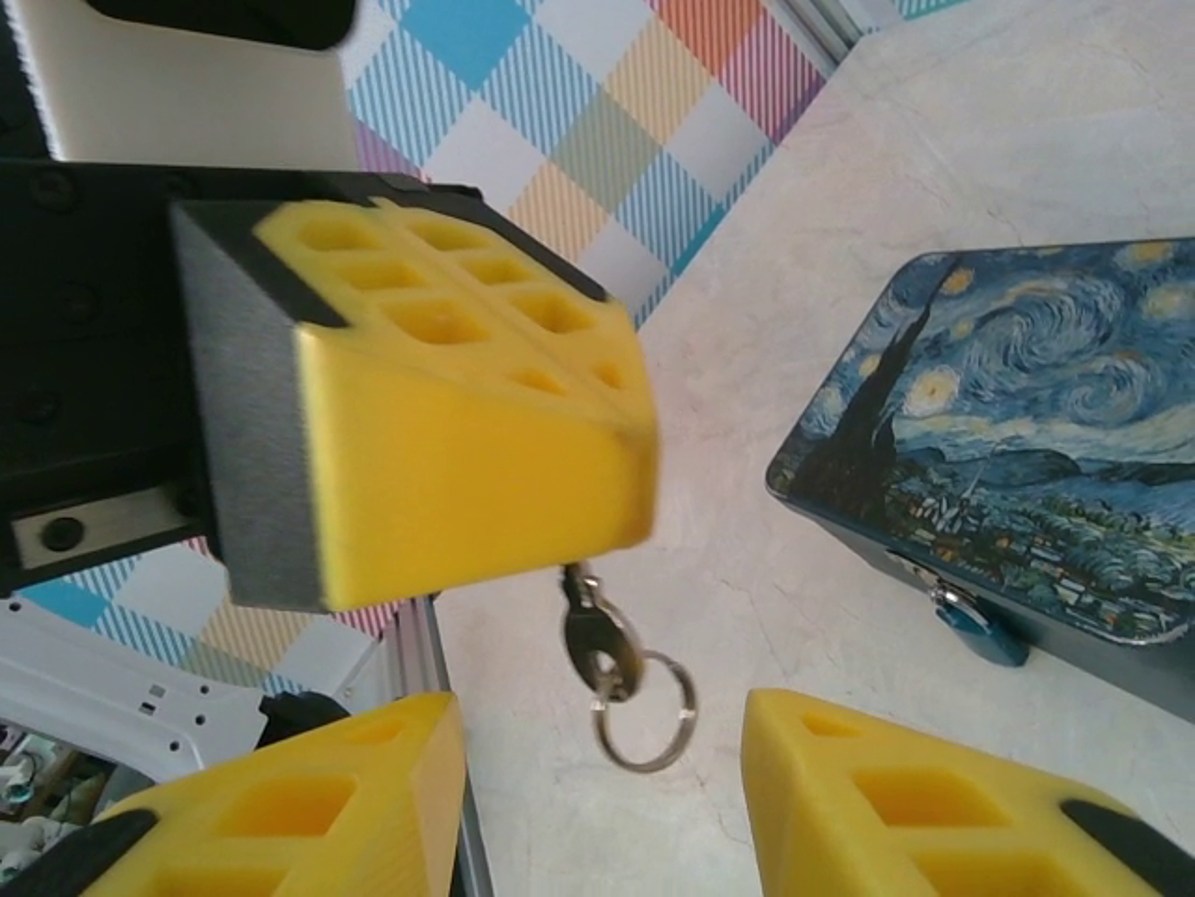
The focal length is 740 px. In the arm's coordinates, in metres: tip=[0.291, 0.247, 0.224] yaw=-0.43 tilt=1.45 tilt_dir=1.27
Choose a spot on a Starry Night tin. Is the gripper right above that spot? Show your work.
Starry Night tin: at (1018, 451)
Going straight down, the gripper lands at: (600, 728)
Gap right in the image ≈ 0.054 m
Gap up in the image ≈ 0.134 m
Image right, in the arm's axes = (cos(yaw), sin(yaw)) = (cos(-0.43), sin(-0.43)) = (0.909, -0.417)
Image up, in the arm's axes = (-sin(yaw), cos(yaw)) = (0.417, 0.909)
Move = gap right · image right + gap up · image up = 0.054 · (0.909, -0.417) + 0.134 · (0.417, 0.909) = (0.105, 0.099) m
New position = tip + move = (0.291, 0.247) + (0.105, 0.099) = (0.396, 0.346) m
Length of the move = √(0.105² + 0.099²) = 0.144 m
Lined up (within 0.02 m)? 0.144 ≥ 0.02, so no
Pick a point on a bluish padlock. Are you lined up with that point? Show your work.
Bluish padlock: at (981, 626)
Going straight down, the gripper lands at: (600, 728)
Gap right in the image ≈ 0.007 m
Gap up in the image ≈ 0.122 m
Image right, in the arm's axes = (cos(yaw), sin(yaw)) = (cos(-0.43), sin(-0.43)) = (0.909, -0.417)
Image up, in the arm's axes = (-sin(yaw), cos(yaw)) = (0.417, 0.909)
Move = gap right · image right + gap up · image up = 0.007 · (0.909, -0.417) + 0.122 · (0.417, 0.909) = (0.057, 0.108) m
New position = tip + move = (0.291, 0.247) + (0.057, 0.108) = (0.348, 0.355) m
Length of the move = √(0.057² + 0.108²) = 0.122 m
Lined up (within 0.02 m)? 0.122 ≥ 0.02, so no
